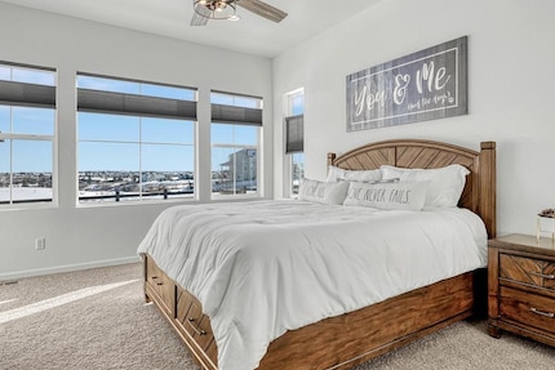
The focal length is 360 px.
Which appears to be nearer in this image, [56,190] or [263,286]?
[263,286]

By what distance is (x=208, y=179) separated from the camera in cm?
524

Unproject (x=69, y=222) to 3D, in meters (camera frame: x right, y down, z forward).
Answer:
(-2.44, 0.43, 4.39)

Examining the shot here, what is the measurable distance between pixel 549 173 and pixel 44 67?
5.11 metres

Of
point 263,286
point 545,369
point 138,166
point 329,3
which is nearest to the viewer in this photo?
point 263,286

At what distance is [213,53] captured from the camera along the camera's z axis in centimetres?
521

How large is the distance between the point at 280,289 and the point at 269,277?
0.28 ft

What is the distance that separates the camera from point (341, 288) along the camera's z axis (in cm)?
187

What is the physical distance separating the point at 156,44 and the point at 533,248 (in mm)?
4740

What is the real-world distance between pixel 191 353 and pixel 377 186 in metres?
1.91

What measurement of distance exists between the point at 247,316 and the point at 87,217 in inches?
142

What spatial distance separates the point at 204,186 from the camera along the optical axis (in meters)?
5.21

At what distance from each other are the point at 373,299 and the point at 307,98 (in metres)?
3.55

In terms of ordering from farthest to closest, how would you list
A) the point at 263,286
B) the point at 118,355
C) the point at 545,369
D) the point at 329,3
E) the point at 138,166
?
the point at 138,166 → the point at 329,3 → the point at 118,355 → the point at 545,369 → the point at 263,286

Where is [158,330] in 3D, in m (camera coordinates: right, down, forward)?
(-0.86, 1.06, 2.71)

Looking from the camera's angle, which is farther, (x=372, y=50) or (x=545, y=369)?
(x=372, y=50)

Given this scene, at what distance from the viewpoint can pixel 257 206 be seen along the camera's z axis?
10.1ft

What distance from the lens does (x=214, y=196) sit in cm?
539

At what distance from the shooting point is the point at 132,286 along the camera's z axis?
376cm

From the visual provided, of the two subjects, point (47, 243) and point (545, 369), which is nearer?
point (545, 369)

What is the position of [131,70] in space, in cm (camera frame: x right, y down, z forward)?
(-187, -149, 465)

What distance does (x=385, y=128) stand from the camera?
381cm

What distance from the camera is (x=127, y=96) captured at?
4692mm
